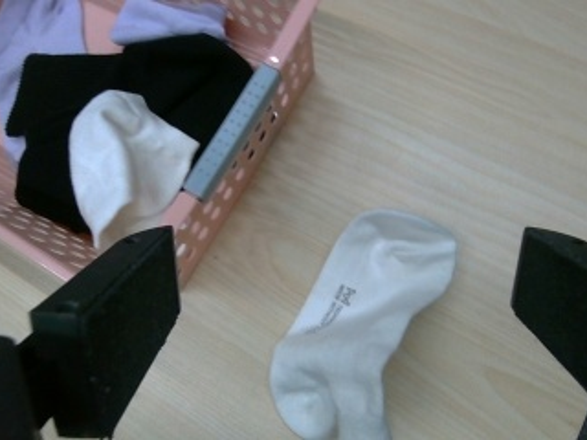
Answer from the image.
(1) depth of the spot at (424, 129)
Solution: 27.4 cm
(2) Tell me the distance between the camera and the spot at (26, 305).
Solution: 28.6 cm
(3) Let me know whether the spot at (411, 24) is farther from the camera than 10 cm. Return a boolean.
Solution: true
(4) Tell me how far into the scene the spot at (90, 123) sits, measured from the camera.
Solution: 25.4 cm
